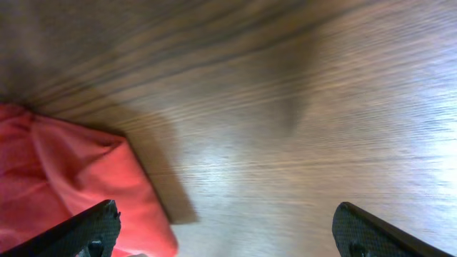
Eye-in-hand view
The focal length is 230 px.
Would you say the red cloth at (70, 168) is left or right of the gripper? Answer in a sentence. Measured against the claw, the red cloth lies left.
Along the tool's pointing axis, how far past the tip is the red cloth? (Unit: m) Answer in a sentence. The forward offset of the red cloth from the gripper's fingertips along the tool axis is 0.081 meters.
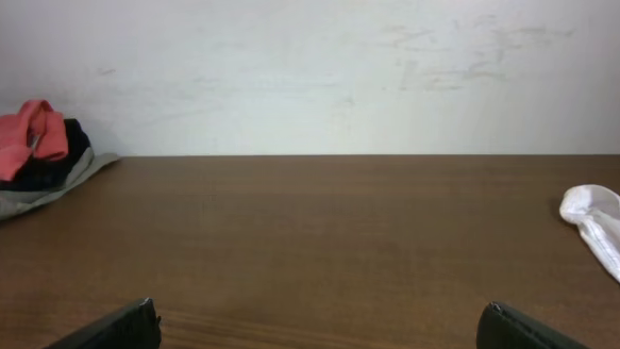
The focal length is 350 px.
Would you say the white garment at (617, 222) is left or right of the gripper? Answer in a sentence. Measured against the claw, the white garment lies right.
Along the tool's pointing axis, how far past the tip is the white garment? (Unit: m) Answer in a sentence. The forward offset of the white garment from the gripper's fingertips along the tool axis is 0.246 meters.
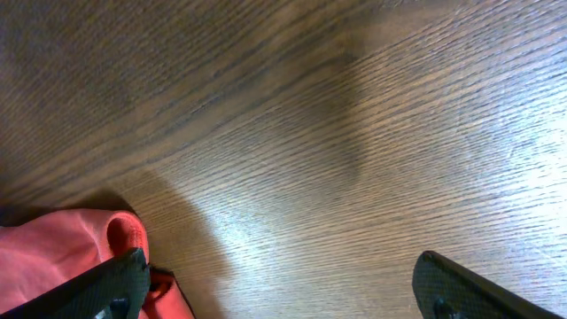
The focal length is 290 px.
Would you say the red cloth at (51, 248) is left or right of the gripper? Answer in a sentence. Measured against the claw, the red cloth lies left.
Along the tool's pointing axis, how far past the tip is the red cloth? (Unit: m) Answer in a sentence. The forward offset of the red cloth from the gripper's fingertips along the tool axis is 0.078 meters.
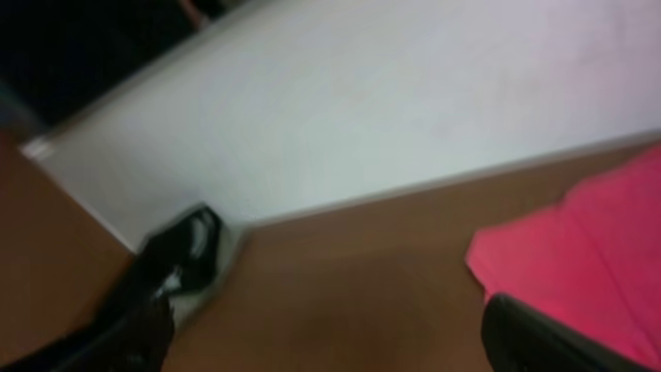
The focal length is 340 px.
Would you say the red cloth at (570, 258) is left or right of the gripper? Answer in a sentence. Measured against the claw, the red cloth lies right.
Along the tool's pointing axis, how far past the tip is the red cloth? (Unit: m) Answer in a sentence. The forward offset of the red cloth from the gripper's fingertips along the tool axis is 0.240 meters.
